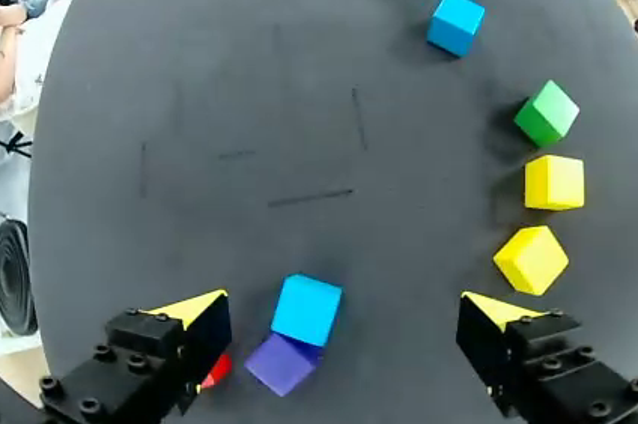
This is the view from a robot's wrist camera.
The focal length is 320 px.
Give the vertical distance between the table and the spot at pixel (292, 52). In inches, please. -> Its height is 0.0 inches.
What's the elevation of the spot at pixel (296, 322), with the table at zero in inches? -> It's 1.2 inches up.
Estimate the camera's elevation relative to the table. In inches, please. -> It's 7.6 inches up.
